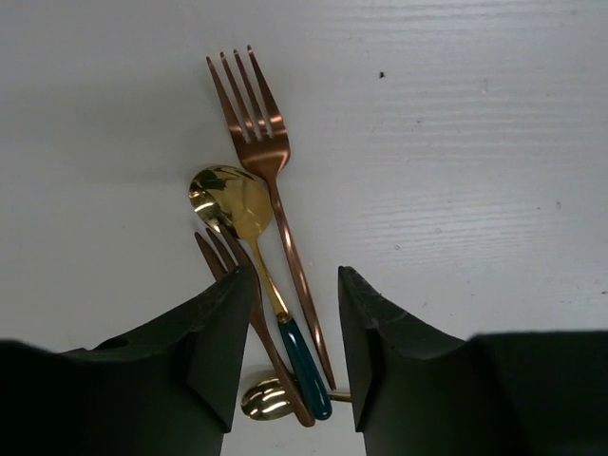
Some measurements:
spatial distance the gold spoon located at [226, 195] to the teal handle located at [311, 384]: 13.4 centimetres
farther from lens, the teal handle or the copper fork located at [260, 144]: the teal handle
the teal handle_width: 1.5 centimetres
